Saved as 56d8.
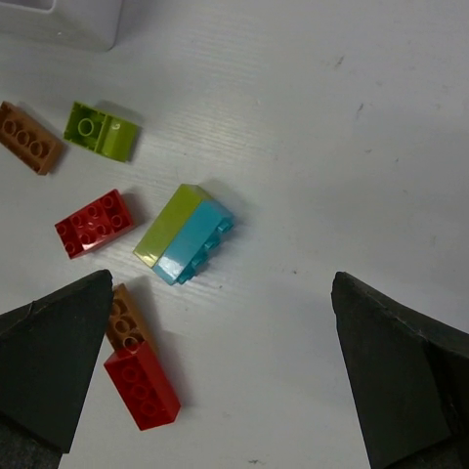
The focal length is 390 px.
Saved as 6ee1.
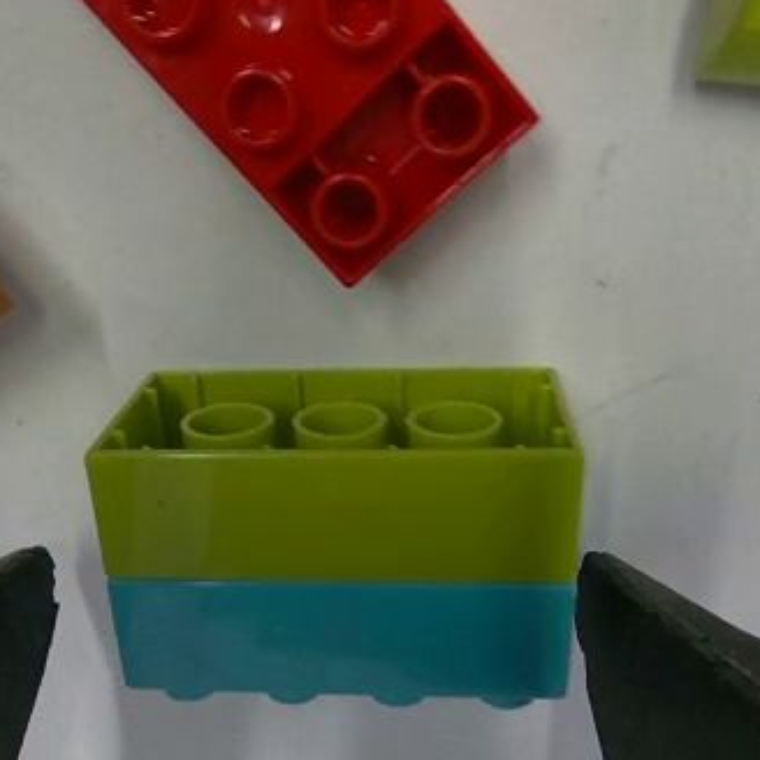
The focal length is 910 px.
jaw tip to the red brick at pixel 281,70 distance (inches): 3.0
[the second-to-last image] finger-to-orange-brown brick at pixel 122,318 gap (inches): 7.1
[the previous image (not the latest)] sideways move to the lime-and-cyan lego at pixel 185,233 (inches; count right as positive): -1.2
